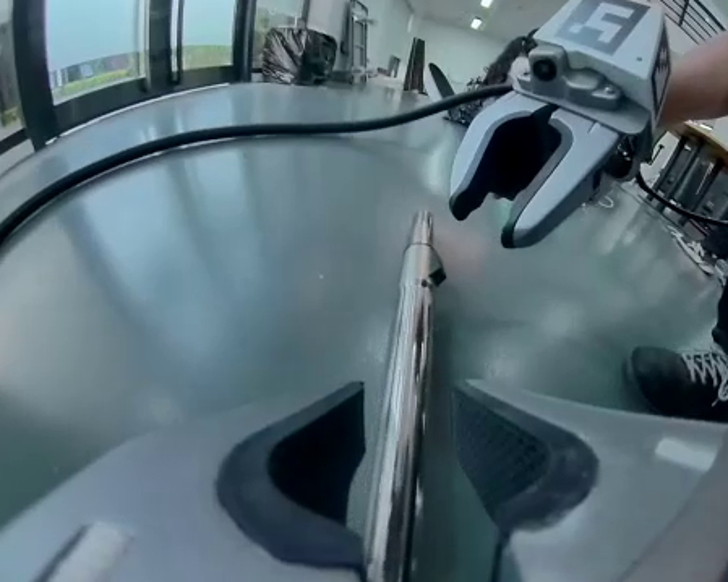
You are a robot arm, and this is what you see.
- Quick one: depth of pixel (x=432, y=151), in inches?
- 26.1in
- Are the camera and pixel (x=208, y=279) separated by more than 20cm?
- Yes
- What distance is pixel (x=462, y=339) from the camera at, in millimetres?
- 236mm
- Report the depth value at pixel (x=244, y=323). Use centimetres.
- 22.7cm
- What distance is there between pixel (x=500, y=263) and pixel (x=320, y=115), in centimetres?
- 90.6cm
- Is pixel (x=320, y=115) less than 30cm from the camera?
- No
